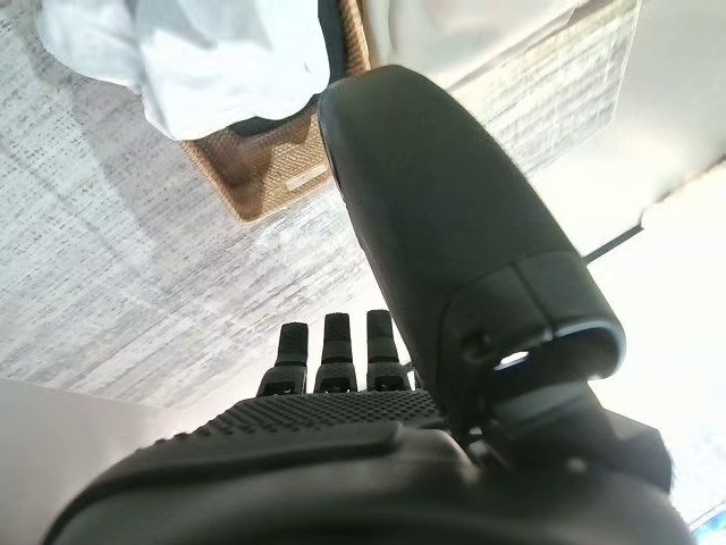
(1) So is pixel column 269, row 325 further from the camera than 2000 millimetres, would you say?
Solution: no
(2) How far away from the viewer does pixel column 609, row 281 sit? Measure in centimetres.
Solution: around 192.8 centimetres
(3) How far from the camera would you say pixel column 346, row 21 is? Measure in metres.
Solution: around 0.381 metres
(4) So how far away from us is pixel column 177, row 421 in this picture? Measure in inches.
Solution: around 47.8 inches
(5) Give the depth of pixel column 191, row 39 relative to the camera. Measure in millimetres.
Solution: around 265 millimetres
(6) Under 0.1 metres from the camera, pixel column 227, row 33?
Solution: no
